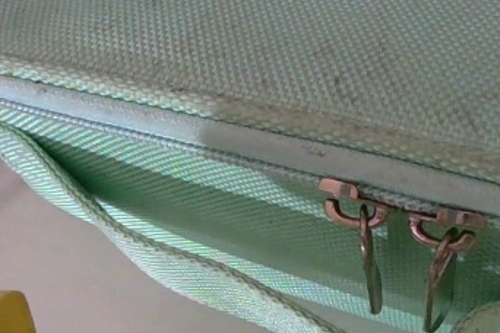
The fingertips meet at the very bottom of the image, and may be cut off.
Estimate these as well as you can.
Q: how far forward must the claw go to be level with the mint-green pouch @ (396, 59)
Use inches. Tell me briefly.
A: 1.3 in ahead.
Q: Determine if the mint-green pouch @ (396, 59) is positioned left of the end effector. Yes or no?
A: No.
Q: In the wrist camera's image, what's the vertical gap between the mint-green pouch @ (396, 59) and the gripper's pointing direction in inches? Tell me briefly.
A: About 1.3 in up.
